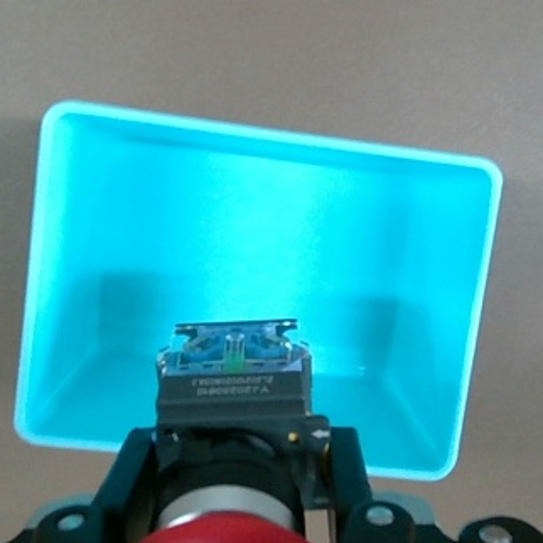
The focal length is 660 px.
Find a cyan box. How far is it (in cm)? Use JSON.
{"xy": [172, 220], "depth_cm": 27.0}
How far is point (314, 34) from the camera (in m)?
0.265
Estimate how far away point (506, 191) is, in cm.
27.9
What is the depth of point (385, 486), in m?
0.288
